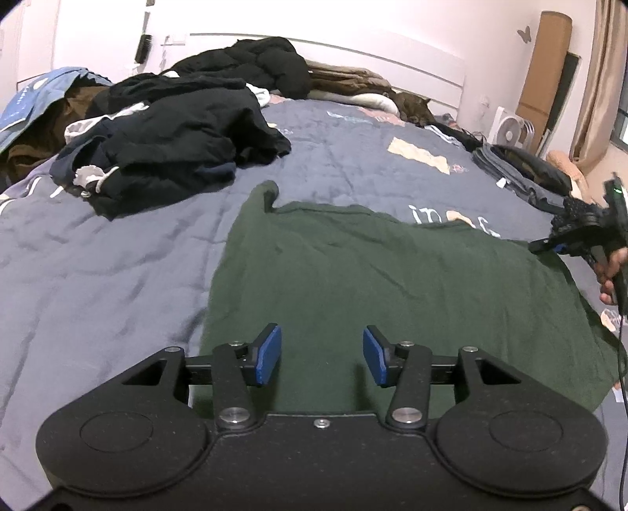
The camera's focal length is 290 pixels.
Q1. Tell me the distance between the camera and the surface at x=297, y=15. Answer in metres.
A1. 1.21

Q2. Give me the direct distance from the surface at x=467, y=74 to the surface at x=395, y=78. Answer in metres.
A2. 0.57

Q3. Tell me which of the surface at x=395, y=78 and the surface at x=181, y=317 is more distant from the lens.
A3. surface at x=395, y=78

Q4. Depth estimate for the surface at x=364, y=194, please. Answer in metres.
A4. 0.46

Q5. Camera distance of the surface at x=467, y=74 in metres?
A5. 1.53

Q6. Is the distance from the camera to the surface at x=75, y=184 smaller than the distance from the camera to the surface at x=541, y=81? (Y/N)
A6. Y

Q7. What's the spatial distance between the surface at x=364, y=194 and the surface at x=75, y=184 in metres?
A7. 0.44

